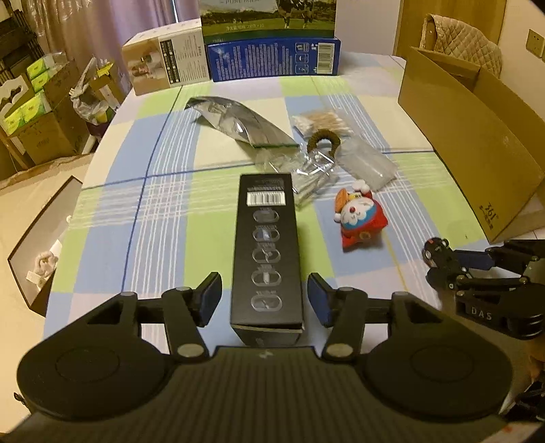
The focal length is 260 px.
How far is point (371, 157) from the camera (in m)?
0.333
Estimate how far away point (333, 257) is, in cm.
25.3
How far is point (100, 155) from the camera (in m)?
0.373
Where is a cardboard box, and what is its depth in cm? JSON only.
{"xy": [163, 57], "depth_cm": 43.0}
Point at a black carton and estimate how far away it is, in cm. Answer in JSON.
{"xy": [267, 295], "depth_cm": 13.9}
